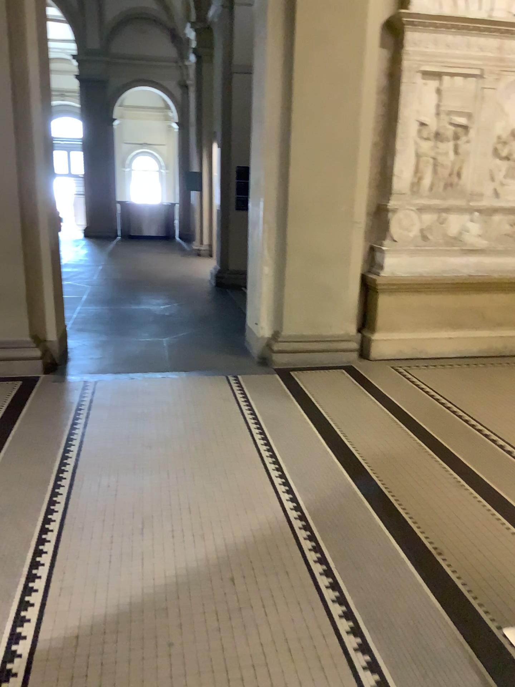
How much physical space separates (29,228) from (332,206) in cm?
242

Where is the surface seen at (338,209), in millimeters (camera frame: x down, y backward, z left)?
(-1057, -4758, -681)

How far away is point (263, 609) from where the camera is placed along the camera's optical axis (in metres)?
2.12

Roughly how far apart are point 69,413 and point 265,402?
136cm

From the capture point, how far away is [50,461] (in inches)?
124

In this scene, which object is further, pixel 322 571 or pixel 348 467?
pixel 348 467

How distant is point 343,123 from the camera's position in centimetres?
456

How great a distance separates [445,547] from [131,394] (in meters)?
2.48

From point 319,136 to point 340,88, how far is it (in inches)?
15.4

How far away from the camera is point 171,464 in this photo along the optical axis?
3180 mm

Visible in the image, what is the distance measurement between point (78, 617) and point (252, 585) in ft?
2.15

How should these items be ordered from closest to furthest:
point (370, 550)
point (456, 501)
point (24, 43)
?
point (370, 550) < point (456, 501) < point (24, 43)

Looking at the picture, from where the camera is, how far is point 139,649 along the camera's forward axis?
1.92 m

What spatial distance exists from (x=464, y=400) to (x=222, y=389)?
6.01 feet

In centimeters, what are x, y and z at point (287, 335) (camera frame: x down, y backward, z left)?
(0, -499, -27)

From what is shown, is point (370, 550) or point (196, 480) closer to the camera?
point (370, 550)

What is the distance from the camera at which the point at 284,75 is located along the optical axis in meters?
4.56

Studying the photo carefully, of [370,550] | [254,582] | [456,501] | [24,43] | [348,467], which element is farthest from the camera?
[24,43]

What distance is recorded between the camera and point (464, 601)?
2.17 metres

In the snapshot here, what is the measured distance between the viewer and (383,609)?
2.13 m

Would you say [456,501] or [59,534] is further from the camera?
[456,501]

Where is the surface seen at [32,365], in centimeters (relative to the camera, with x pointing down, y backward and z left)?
(24, -464, 183)

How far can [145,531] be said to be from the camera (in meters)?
2.56
